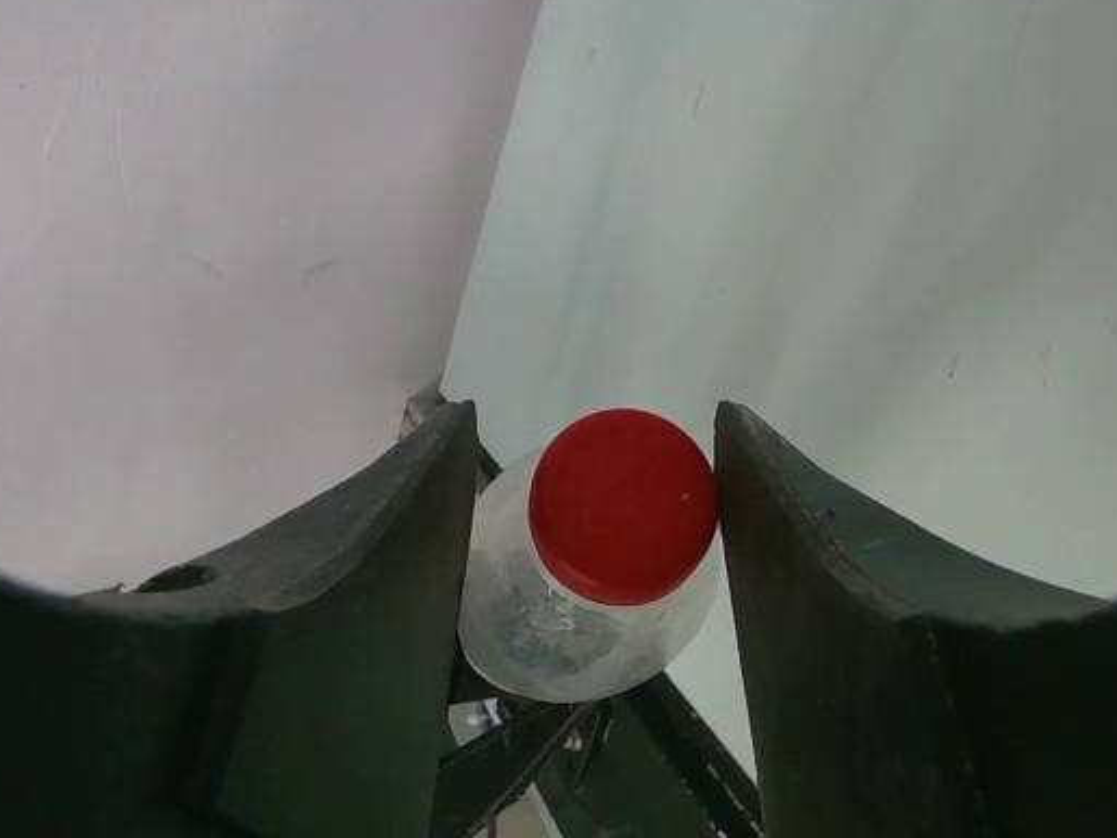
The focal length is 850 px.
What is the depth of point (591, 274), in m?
0.604
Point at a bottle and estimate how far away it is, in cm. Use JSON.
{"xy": [595, 565], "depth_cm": 12.6}
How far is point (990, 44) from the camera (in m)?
0.363
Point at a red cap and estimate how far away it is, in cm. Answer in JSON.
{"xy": [623, 496], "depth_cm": 13.1}
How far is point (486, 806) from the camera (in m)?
0.236
